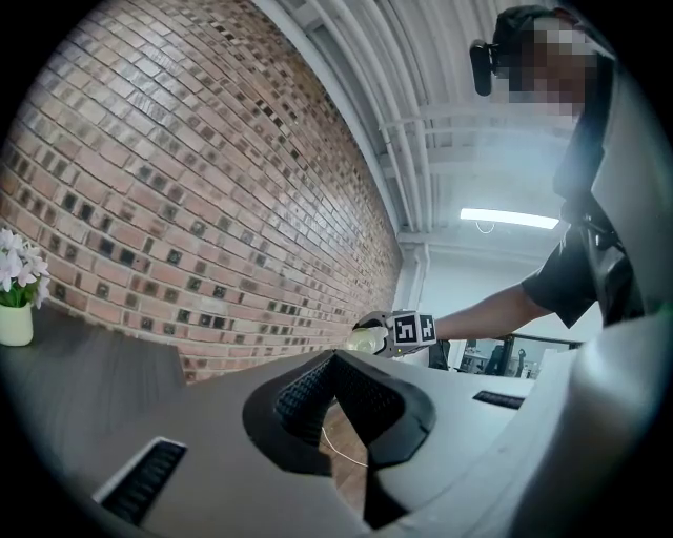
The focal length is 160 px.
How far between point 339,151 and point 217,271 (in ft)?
3.500

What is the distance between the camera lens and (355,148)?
115.4cm

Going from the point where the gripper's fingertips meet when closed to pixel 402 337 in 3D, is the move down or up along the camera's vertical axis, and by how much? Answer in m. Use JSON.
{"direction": "down", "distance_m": 0.088}

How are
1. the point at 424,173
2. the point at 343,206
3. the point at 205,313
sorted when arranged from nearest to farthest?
1. the point at 205,313
2. the point at 343,206
3. the point at 424,173

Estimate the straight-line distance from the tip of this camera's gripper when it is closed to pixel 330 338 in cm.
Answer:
121.9

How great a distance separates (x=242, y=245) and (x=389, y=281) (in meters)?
2.235

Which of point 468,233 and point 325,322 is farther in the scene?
point 468,233

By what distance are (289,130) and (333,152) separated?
381 millimetres

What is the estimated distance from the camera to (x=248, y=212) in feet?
1.885

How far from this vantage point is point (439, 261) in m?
2.626

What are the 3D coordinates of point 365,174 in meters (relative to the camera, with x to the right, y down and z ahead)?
(0.272, -0.855, 1.337)

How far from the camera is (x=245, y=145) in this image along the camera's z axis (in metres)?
0.494

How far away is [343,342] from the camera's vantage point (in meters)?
1.400

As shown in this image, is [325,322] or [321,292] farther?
[325,322]

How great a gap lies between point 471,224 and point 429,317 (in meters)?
2.731

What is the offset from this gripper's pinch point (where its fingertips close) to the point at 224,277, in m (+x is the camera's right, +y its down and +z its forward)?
(-0.431, -0.012, 0.420)

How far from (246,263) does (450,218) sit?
284.5 cm

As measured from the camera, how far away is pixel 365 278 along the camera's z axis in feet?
5.294

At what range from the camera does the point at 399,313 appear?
313mm

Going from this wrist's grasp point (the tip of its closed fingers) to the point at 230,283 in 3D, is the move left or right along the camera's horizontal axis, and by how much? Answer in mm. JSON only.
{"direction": "left", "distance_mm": 419}

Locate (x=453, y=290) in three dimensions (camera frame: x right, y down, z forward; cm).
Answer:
(201.0, 40.3, 233.7)

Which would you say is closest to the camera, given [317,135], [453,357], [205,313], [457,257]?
[205,313]

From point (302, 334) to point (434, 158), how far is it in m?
2.041

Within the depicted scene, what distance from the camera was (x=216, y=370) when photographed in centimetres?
50.4

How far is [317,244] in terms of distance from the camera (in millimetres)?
939

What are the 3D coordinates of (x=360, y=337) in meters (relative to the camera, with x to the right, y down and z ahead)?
(0.065, 0.191, 0.403)
